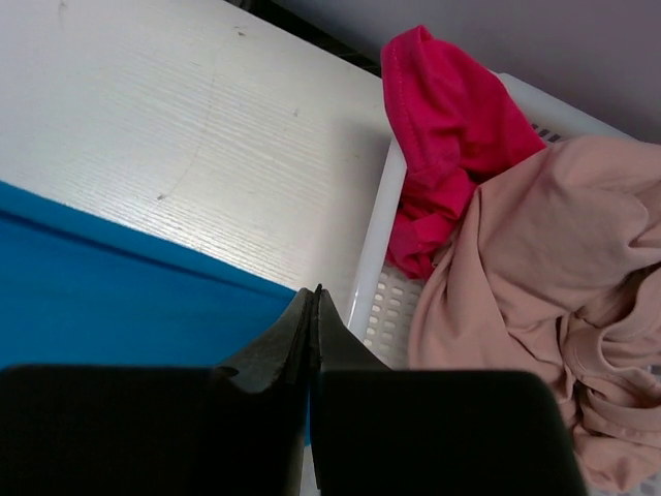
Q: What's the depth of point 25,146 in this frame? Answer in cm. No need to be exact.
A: About 29 cm.
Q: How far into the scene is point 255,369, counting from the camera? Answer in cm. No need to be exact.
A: It's 8 cm away.
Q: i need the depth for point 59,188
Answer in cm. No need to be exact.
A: That's 29 cm.
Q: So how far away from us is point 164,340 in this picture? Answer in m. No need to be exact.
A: I'd estimate 0.27 m.
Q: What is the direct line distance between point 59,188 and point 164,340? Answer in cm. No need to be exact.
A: Somewhere around 14 cm.
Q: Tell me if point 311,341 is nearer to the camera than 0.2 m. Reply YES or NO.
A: YES
